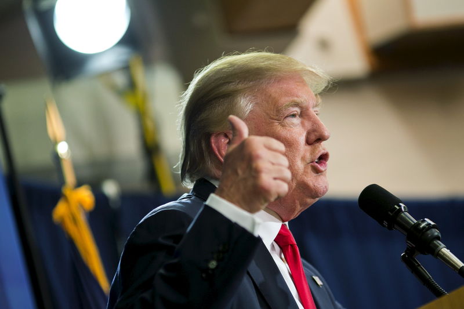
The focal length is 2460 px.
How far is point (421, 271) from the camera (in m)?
4.620
